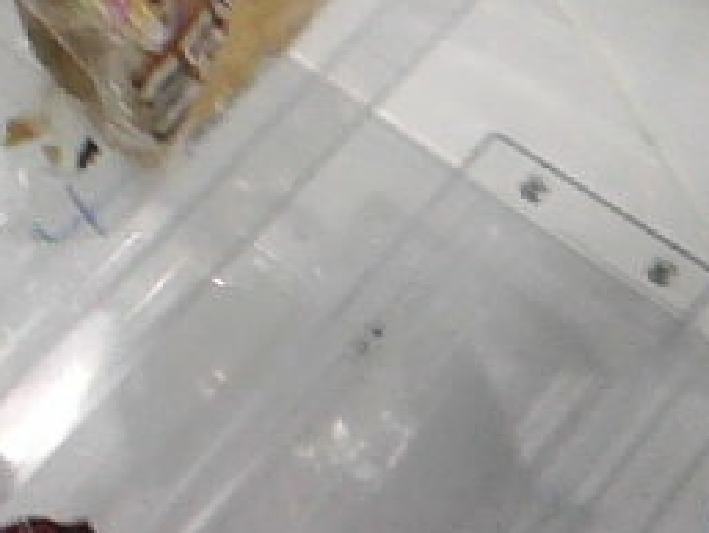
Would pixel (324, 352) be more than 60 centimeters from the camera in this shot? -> No
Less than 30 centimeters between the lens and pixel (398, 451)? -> No
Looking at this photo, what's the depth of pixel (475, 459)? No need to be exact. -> About 39 centimeters
